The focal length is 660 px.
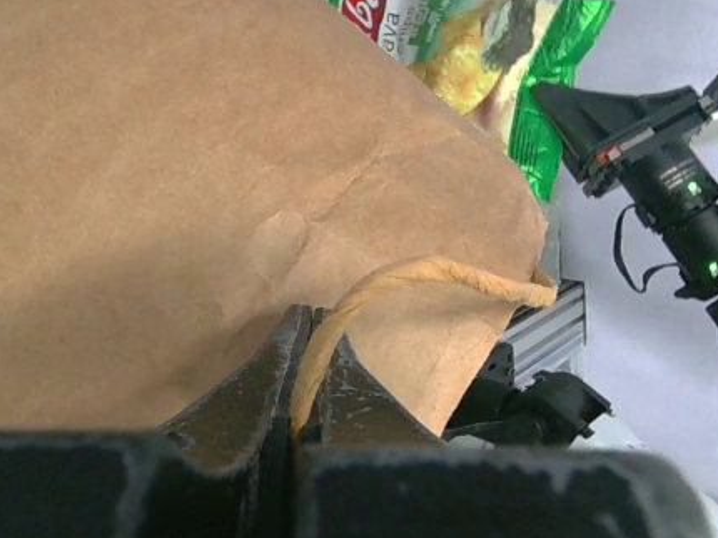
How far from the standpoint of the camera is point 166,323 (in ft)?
0.516

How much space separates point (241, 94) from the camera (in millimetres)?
172

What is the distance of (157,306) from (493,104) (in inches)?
17.05

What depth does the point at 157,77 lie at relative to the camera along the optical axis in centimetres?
16.7

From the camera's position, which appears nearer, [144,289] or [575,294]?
[144,289]

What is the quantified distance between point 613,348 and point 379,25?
1.914 ft

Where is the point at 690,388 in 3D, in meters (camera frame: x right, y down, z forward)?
(0.423, 0.152, 0.848)

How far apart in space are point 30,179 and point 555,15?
1.503 feet

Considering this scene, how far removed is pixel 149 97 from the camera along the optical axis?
0.165 meters

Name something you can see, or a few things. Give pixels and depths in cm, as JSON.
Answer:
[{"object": "bag wall", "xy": [60, 87], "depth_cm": 16.0}]

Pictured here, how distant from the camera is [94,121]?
0.523ft

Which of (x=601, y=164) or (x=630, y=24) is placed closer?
(x=601, y=164)

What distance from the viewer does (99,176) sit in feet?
0.515

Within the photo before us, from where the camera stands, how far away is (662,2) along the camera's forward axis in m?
0.736

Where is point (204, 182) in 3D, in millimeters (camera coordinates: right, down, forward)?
(-39, -22, 163)

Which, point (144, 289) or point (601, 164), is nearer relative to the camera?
point (144, 289)

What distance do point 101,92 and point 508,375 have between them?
68.2 centimetres

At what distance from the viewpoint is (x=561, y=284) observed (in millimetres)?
895
